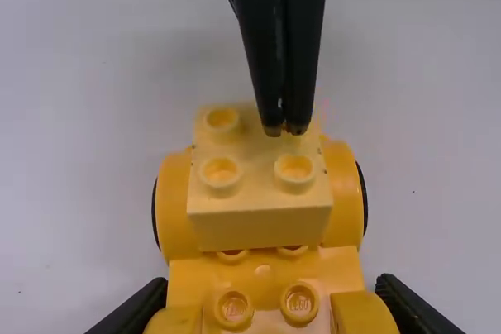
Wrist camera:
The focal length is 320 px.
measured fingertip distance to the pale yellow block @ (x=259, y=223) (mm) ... 33
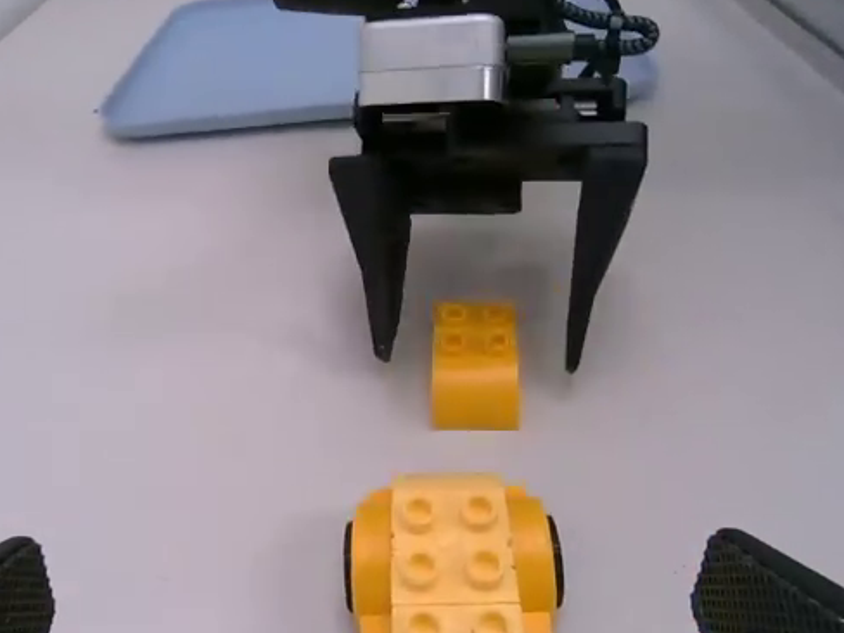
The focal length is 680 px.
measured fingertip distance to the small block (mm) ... 156
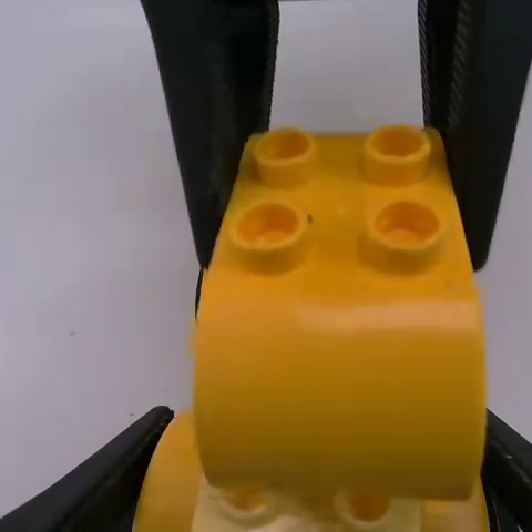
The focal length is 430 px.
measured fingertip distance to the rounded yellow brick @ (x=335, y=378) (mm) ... 52
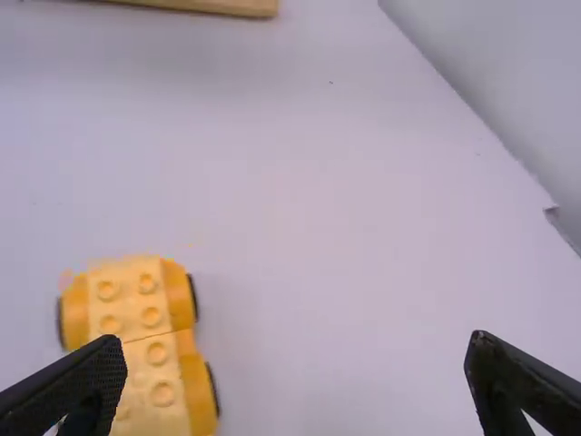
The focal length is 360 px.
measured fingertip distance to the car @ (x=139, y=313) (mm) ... 88
